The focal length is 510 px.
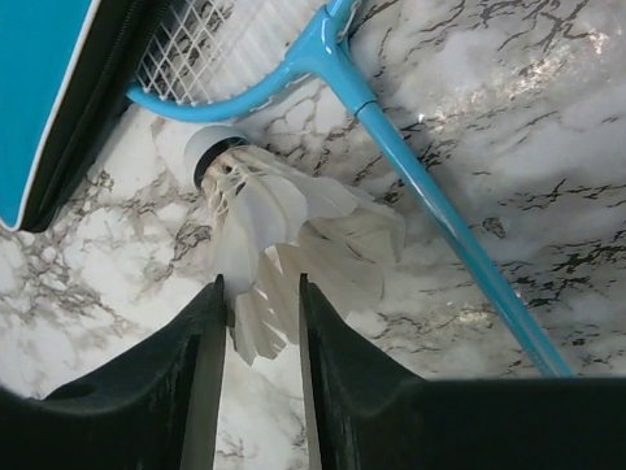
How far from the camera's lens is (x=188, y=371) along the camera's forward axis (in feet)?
0.296

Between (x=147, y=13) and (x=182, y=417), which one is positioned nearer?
(x=182, y=417)

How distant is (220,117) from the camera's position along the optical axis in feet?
0.609

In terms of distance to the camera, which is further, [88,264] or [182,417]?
[88,264]

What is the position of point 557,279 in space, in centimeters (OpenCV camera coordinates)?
(6.6, 1.2, 14.1)

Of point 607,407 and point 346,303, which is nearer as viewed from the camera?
point 607,407

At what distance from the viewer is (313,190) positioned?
0.477 ft

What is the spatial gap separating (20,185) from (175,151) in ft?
0.396

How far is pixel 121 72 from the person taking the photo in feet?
0.662

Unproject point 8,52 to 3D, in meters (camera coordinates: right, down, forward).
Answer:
(-0.148, -0.089, 0.237)

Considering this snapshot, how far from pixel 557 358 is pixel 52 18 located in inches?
8.68

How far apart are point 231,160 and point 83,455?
126 mm

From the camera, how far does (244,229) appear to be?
139 millimetres

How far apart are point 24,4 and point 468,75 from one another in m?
0.193

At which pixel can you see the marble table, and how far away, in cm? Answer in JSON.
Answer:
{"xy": [512, 59], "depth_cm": 13.1}

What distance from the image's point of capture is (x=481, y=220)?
0.149 meters

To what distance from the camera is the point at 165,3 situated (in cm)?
17.4

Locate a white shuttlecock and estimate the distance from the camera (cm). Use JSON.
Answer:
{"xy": [279, 222], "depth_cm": 13.7}

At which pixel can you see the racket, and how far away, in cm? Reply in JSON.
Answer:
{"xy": [379, 134], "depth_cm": 14.9}

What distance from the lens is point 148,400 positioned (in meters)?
0.069
